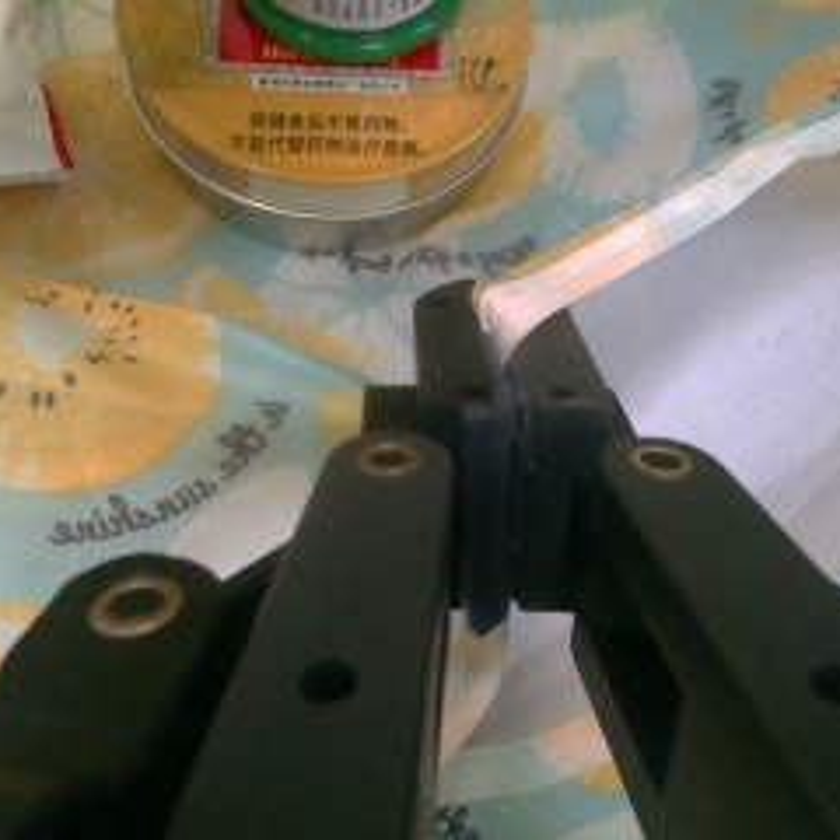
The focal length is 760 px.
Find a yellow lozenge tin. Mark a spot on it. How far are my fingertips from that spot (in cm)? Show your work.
Where the fingertips would meet: at (464, 387), depth ≈ 10.8 cm
Yellow lozenge tin: at (330, 152), depth ≈ 12.1 cm
Forward = object depth - fingertip depth = 12.1 - 10.8 = 1.3 cm
Right of the fingertips ≈ -2.1 cm
Down from the fingertips ≈ -3.8 cm
Straight-line distance = √(forward² + right² + down²) = √(1.3² + (-2.1)² + (-3.8)²) = 4.5 cm
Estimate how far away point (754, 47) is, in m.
0.163
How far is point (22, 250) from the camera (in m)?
0.131
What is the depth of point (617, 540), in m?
0.071
